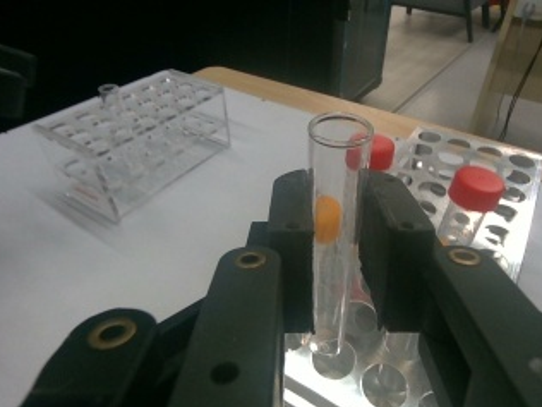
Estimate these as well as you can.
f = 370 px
### Grasp planning: width of the red cap at [475, 189]? I need it in m. Digits only.
0.019

